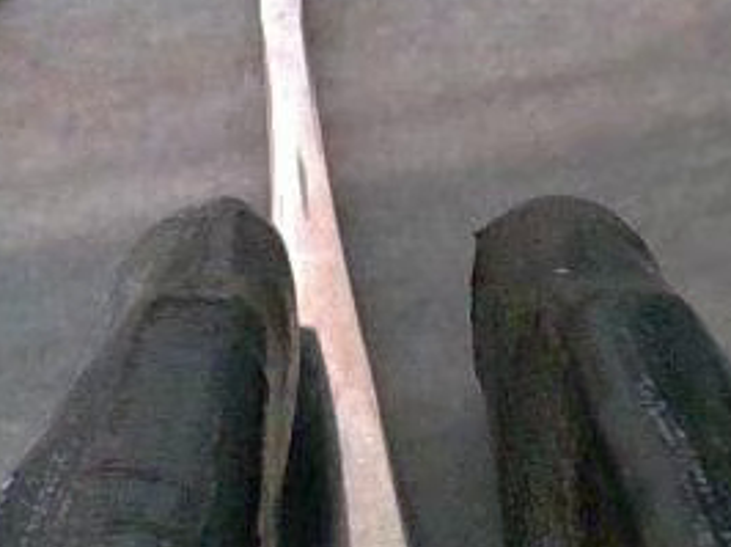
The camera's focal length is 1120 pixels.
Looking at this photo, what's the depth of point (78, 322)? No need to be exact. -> 114mm
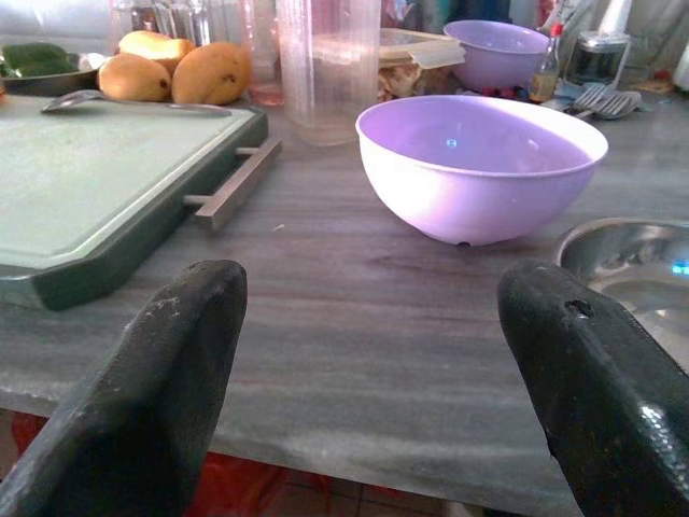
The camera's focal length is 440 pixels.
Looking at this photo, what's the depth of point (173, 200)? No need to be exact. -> 271mm
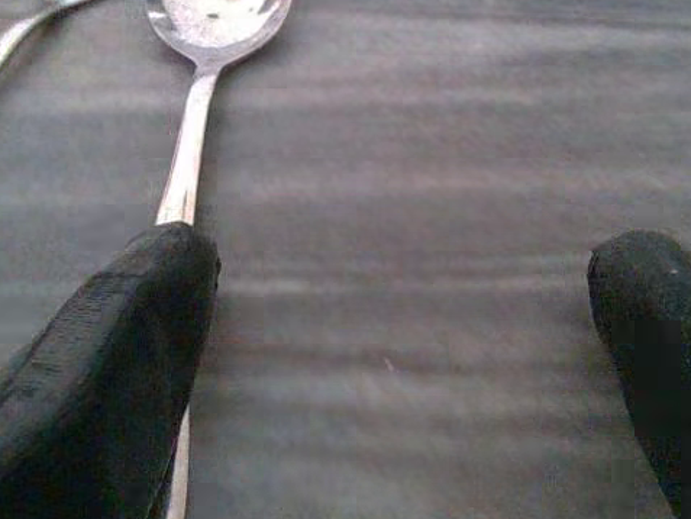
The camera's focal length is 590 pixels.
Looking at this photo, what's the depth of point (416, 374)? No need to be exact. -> 101mm
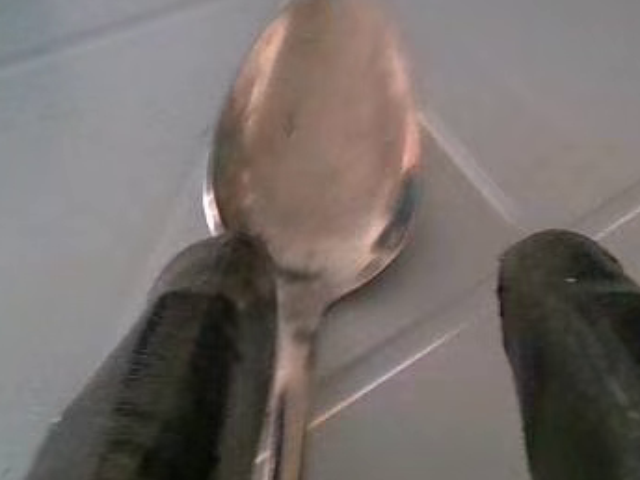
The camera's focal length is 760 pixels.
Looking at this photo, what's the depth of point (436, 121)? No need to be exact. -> 154mm
